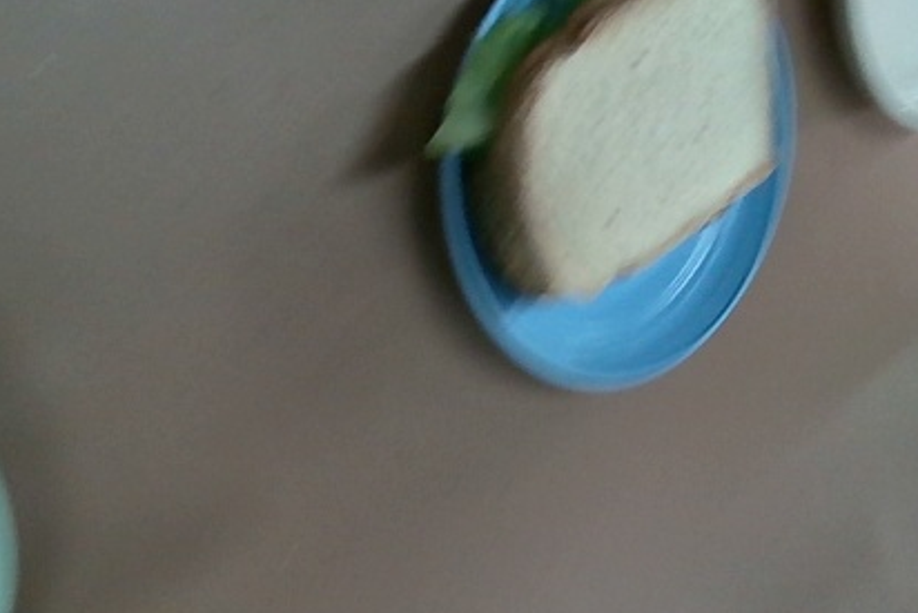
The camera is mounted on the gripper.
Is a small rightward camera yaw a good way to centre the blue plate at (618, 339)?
yes
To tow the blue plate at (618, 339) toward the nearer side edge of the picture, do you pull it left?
no
